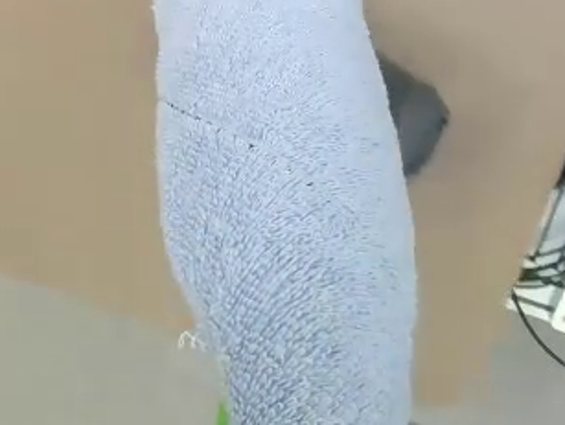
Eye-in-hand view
<question>farther from camera: the point at (278, 103) or the point at (120, 133)?</question>
<answer>the point at (120, 133)</answer>
<question>Find the distance between the light blue cone towel at (273, 214) and the camera.</question>
<answer>0.11 metres</answer>
<question>Quick one: the point at (72, 144) nearer the lens than the point at (201, 374)? True or false?</question>
<answer>true</answer>
